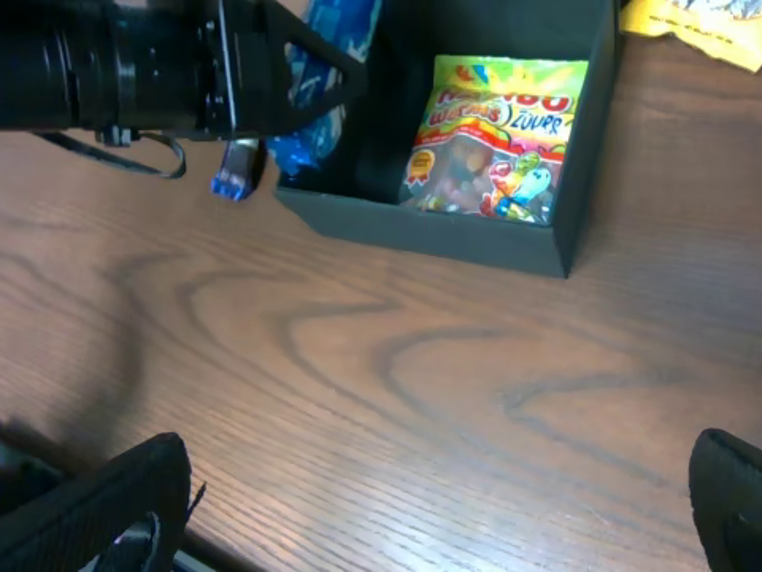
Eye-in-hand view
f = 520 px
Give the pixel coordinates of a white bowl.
Not visible
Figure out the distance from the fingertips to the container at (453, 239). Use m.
0.257
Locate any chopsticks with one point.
Chopsticks not found
